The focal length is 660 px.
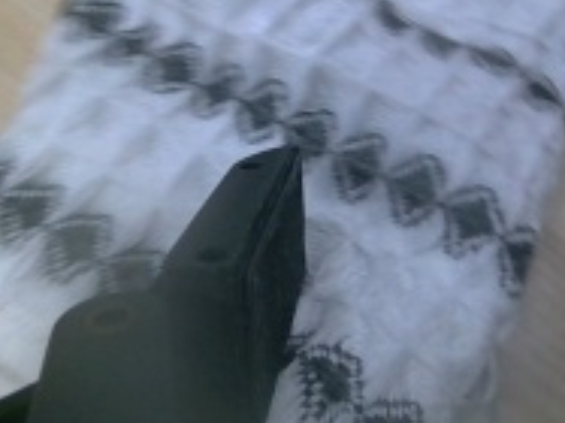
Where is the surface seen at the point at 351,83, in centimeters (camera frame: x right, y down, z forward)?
(1.4, -2.5, 12.5)

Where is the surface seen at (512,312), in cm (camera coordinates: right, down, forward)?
(3.7, 1.6, 10.2)

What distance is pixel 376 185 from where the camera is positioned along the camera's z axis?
110mm

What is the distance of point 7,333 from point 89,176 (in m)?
0.029

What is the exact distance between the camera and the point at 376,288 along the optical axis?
0.099m

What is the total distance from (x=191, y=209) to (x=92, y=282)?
0.062ft

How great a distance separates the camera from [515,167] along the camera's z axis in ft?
0.348

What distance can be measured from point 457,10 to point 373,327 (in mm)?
75

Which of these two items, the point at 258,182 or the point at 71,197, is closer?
the point at 258,182

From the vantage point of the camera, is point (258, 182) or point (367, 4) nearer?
point (258, 182)

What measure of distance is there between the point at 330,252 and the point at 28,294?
0.046 m

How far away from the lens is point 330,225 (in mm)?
107

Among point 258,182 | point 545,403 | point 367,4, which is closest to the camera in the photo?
point 258,182

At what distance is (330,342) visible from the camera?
96 mm

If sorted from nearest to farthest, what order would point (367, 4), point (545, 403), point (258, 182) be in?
point (258, 182) → point (545, 403) → point (367, 4)

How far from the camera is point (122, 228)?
11.4 centimetres

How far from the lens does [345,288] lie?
0.328 ft

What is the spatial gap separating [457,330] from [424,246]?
14mm

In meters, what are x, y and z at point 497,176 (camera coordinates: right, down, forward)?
(0.036, -0.006, 0.105)

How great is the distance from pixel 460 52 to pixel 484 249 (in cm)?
4.6

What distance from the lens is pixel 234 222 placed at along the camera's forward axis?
3.12 inches

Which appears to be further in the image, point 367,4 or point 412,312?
point 367,4

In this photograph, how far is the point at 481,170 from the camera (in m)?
0.106
